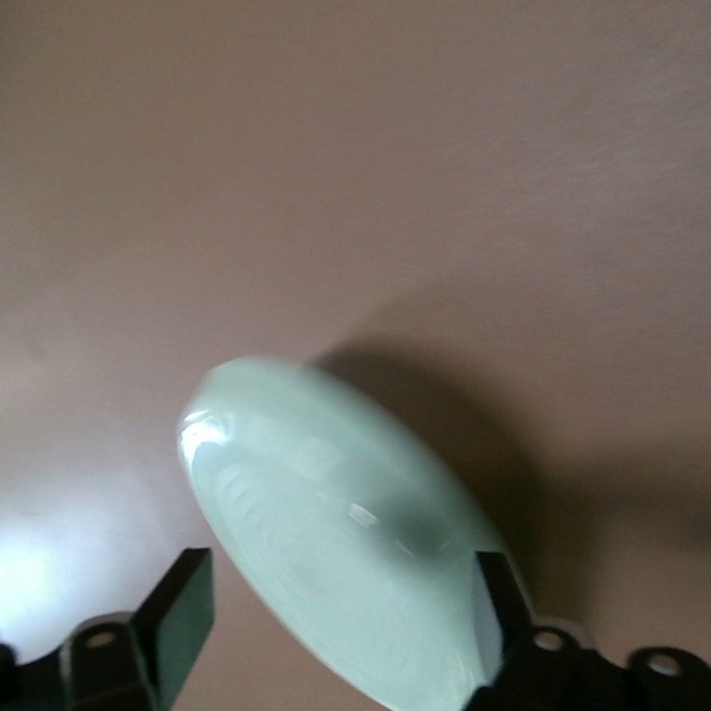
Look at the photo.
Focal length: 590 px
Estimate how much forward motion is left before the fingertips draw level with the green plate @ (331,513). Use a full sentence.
Moving straight along its axis, the tool tip reaches the level of the green plate @ (331,513) after 46 mm.

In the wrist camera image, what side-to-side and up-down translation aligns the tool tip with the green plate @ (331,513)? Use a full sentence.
Getting the TCP in line with the green plate @ (331,513) takes 7 mm left and 1 mm up.

